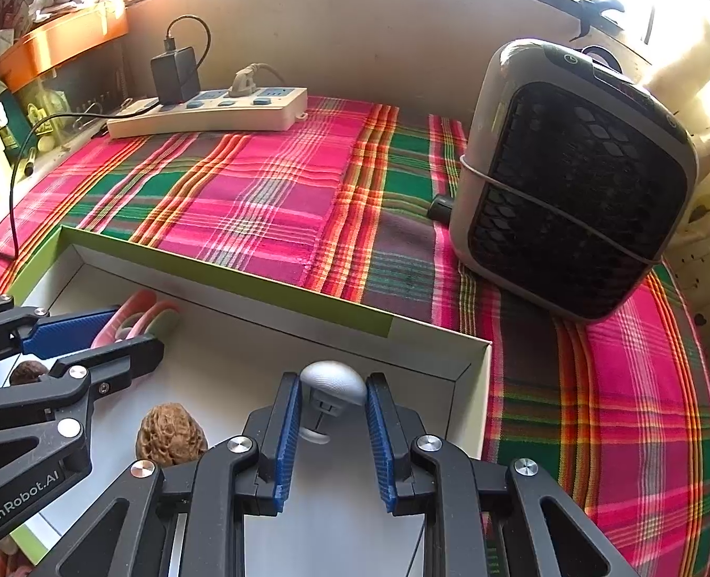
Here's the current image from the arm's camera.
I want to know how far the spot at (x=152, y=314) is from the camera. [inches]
4.9 inches.
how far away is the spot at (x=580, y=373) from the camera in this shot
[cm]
14.2 centimetres.
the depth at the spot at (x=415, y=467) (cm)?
7.2 centimetres.
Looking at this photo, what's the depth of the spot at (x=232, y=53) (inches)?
14.1 inches.
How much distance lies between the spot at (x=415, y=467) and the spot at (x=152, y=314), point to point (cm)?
12.3 centimetres.
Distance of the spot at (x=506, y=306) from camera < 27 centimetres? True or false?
True.
